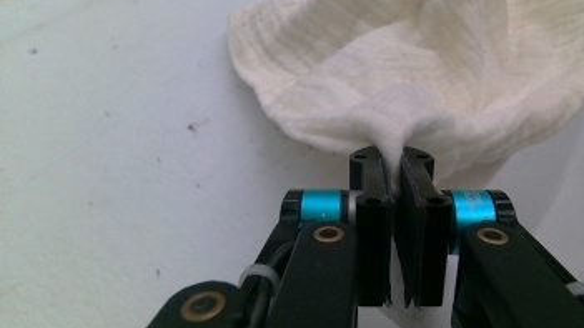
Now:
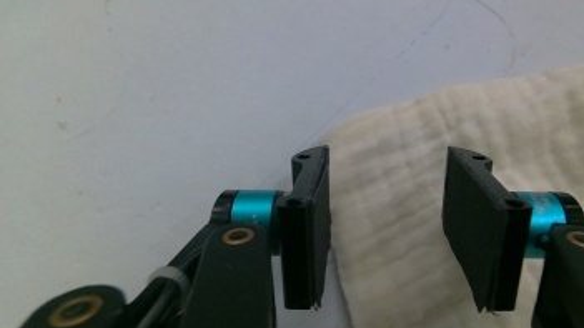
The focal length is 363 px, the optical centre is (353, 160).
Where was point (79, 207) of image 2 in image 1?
[123, 77]
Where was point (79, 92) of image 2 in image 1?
[121, 38]
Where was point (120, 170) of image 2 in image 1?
[144, 63]
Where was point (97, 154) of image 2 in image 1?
[132, 58]
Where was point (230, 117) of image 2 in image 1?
[199, 42]
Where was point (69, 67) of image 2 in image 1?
[115, 30]
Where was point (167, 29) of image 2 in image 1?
[167, 13]
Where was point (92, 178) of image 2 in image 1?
[129, 67]
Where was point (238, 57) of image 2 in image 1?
[204, 22]
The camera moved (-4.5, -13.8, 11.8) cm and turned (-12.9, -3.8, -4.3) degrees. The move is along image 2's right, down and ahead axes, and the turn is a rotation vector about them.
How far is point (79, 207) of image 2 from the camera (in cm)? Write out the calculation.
In image 1: (123, 77)
Lens distortion: small
Without the rotation = (123, 77) rotated by (12.9, 3.8, 4.3) degrees = (148, -27)
Parallax in y = -27 - 207 = -234 px
Pixels from centre = -27 - 160 = -187 px
Depth = (focal length · move down - pixels from centre · move ahead) / parallax = (363 · (-13.8) - (-187) · 11.8) / (-234) = (-5009.4 - (-2206.6)) / (-234) = -2802.8 / (-234) = 12.0 cm
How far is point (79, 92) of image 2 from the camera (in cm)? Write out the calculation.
In image 1: (121, 38)
Lens distortion: small
Without the rotation = (121, 38) rotated by (12.9, 3.8, 4.3) degrees = (143, -73)
Parallax in y = -73 - 92 = -165 px
Pixels from centre = -73 - 160 = -233 px
Depth = (focal length · move down - pixels from centre · move ahead) / parallax = (363 · (-13.8) - (-233) · 11.8) / (-165) = (-5009.4 - (-2749.4)) / (-165) = -2260 / (-165) = 13.7 cm
